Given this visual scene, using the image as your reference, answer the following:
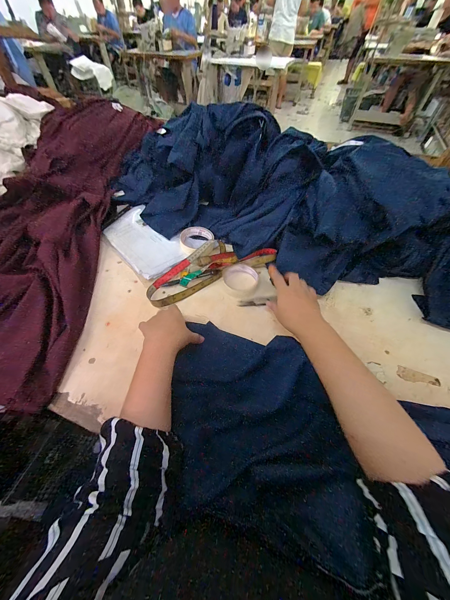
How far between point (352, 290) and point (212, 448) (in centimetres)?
42.5

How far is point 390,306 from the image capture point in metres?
0.467

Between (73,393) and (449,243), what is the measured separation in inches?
30.32

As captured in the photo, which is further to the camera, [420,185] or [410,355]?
[420,185]

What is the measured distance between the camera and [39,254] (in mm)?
516

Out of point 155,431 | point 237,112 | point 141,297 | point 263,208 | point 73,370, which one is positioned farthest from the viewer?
point 237,112

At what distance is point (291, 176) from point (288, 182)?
0.58 inches

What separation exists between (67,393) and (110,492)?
19.0 cm

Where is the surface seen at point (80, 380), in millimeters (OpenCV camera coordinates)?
(-251, 140, 380)

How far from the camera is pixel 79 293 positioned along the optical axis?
47.3cm

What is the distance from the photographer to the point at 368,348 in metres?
0.415

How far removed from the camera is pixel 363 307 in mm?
465

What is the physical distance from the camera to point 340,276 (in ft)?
1.607

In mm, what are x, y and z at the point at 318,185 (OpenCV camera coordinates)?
(217, -266, 508)

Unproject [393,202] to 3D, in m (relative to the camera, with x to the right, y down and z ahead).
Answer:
(0.377, -0.218, 0.489)

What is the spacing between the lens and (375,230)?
46.8 cm

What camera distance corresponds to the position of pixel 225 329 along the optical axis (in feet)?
1.401

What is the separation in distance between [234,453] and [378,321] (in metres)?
0.373

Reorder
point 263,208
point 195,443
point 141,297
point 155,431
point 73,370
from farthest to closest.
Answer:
point 263,208
point 141,297
point 73,370
point 195,443
point 155,431

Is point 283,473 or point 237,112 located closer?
point 283,473

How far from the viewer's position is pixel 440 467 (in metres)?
0.207

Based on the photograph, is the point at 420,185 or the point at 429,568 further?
the point at 420,185

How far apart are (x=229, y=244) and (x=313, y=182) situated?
0.799 feet
